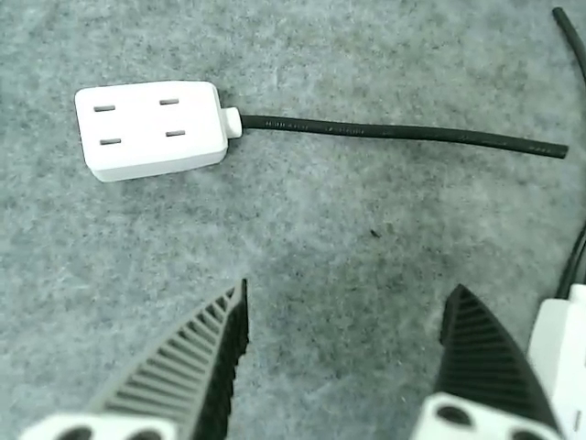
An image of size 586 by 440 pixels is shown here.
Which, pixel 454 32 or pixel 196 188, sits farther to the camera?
pixel 454 32

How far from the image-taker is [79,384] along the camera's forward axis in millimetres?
150

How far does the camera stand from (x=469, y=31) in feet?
0.608

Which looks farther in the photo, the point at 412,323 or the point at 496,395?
the point at 412,323

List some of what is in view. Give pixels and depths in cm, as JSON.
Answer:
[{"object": "white outlet socket", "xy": [151, 128], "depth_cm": 14.3}, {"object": "gray tabletop", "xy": [366, 55], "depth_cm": 18.0}]

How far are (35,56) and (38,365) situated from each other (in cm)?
12.1

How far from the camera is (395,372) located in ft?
0.518

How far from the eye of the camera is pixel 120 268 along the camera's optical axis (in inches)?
6.20

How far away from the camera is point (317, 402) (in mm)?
154

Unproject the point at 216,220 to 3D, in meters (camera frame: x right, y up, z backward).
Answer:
(-0.030, 0.000, -0.163)

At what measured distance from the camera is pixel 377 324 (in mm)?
160

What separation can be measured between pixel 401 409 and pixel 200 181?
0.116m

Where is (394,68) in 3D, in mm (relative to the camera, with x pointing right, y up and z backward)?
(44, 65, -179)

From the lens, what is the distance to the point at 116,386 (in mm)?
83

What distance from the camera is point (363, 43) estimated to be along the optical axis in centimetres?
18.0

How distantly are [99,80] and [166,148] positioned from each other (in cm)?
5.3

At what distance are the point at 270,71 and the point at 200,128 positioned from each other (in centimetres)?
4.7

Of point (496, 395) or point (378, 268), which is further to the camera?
point (378, 268)
